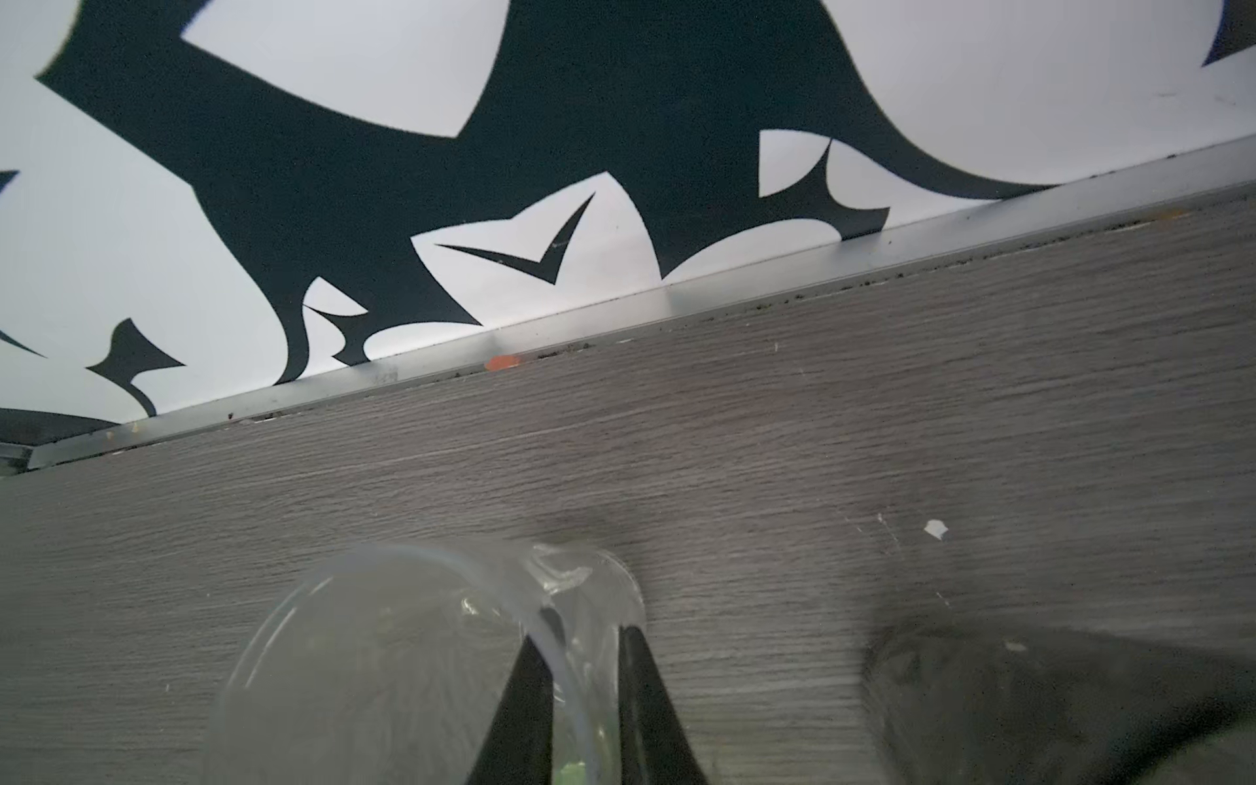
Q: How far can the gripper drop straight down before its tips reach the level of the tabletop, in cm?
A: I'd estimate 11.9cm.
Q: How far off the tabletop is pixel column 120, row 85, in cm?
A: It's 16.8cm up.
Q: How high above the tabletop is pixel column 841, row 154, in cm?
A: Its height is 5.6cm.
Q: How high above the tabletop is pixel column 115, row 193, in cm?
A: It's 14.1cm up.
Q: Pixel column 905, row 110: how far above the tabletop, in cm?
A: Its height is 6.7cm.
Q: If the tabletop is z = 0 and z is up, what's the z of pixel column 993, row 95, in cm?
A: Its height is 6.3cm.
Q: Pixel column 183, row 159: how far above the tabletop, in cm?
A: It's 14.3cm up.
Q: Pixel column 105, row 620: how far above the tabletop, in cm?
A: It's 0.0cm up.
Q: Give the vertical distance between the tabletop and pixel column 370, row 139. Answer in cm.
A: It's 12.5cm up.
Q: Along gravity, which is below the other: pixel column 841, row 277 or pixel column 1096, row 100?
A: Pixel column 841, row 277 is lower.
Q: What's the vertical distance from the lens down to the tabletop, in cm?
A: It's 22.0cm up.
